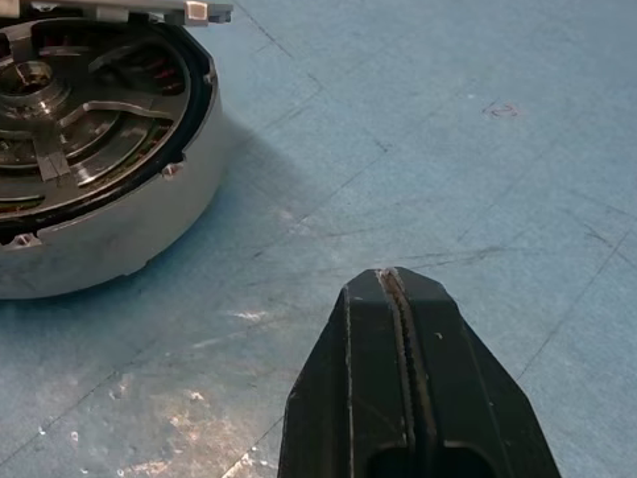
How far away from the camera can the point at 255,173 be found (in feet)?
0.55

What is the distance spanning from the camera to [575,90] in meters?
0.19

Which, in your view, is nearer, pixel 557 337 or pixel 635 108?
pixel 557 337

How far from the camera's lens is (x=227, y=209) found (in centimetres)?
15.8

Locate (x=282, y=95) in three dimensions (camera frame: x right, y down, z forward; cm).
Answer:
(-1.3, -5.2, 18.8)

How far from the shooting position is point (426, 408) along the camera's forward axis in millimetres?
63

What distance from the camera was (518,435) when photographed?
0.06 metres

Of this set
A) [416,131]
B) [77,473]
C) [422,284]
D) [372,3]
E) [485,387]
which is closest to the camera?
[485,387]

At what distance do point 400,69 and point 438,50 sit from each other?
20 mm

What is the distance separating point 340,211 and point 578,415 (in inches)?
3.27

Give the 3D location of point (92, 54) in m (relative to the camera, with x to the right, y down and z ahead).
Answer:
(-0.066, -0.054, 0.150)

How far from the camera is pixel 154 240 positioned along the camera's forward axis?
0.13 meters

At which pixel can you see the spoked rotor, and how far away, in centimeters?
(34,128), 13.2 centimeters

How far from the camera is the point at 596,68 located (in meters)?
0.20

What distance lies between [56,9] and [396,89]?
0.12 meters

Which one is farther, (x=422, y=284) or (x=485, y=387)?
(x=422, y=284)

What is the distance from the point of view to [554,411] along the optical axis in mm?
128

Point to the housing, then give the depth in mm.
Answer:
(107, 226), 117 mm
